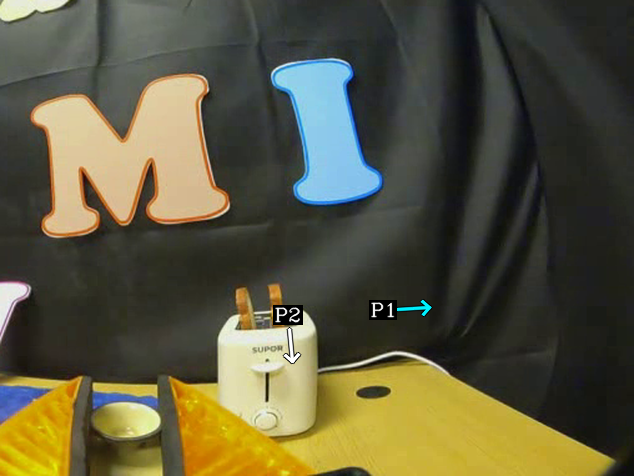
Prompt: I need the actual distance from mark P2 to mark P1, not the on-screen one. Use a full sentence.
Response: In the real scene, mark P2 and mark P1 are separated by 14.7 inches, point to point.

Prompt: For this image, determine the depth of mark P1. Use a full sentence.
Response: Mark P1 sits 29.4 inches from the camera.

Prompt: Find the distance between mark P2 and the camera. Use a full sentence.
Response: Mark P2 lies at roughly 18.3 inches from the camera.

